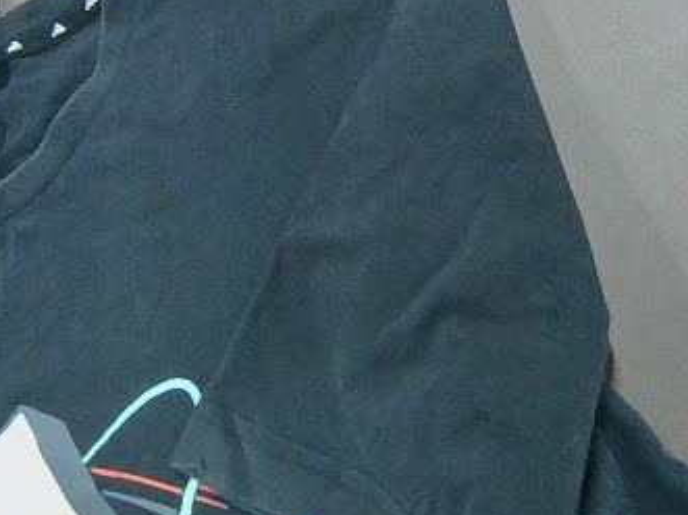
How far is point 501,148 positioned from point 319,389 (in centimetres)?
10.2

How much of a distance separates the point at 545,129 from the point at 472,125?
0.03 meters

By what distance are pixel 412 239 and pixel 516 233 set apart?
0.04 meters

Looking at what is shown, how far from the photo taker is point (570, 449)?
0.866ft

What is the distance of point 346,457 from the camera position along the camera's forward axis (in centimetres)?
31.5

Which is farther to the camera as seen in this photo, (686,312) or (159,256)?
(159,256)

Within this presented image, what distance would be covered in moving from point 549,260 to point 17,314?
0.721ft

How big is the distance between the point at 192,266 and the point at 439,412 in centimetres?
12.5

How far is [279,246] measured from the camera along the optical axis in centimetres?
34.8

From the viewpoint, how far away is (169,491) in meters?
0.35

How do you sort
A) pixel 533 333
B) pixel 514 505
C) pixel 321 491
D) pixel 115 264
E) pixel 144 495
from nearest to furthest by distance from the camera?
pixel 514 505 → pixel 533 333 → pixel 321 491 → pixel 144 495 → pixel 115 264

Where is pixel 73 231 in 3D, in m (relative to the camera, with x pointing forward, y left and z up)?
(0.391, 0.108, 0.010)

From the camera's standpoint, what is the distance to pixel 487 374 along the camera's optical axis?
281 millimetres

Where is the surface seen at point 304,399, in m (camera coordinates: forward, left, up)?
(0.328, 0.013, -0.048)

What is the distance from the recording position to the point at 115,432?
0.36 m

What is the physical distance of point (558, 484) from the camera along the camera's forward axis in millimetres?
260

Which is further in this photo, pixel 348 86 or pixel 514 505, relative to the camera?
pixel 348 86

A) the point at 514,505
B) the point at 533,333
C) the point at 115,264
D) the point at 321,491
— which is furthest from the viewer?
the point at 115,264

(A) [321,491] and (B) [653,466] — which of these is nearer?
(B) [653,466]

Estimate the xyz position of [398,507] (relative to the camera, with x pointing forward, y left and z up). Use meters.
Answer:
(0.287, -0.016, -0.075)

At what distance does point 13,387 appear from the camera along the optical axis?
0.39 meters

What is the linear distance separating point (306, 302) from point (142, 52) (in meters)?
0.14

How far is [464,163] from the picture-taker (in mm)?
319
